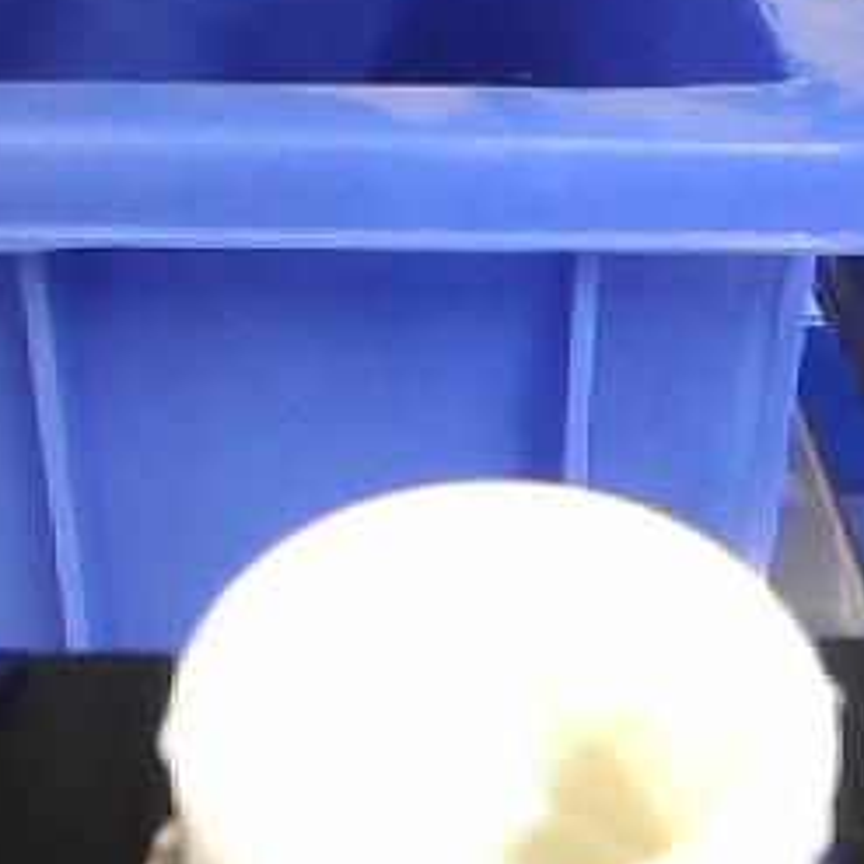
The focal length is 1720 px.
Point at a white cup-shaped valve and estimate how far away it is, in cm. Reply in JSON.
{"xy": [498, 739], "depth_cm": 9.2}
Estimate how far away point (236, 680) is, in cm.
8.7
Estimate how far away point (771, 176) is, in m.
0.19
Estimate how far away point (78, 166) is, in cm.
19.1
